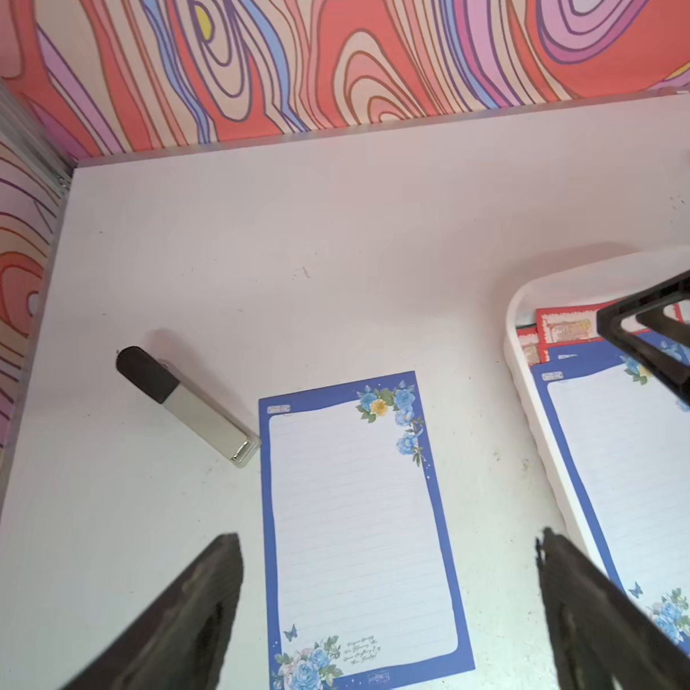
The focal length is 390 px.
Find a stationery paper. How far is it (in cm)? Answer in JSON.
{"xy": [363, 595], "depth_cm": 33.6}
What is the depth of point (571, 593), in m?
0.08
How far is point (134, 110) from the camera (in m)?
0.52
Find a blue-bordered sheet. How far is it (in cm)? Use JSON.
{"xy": [669, 492], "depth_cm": 36.3}
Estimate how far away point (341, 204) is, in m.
0.51
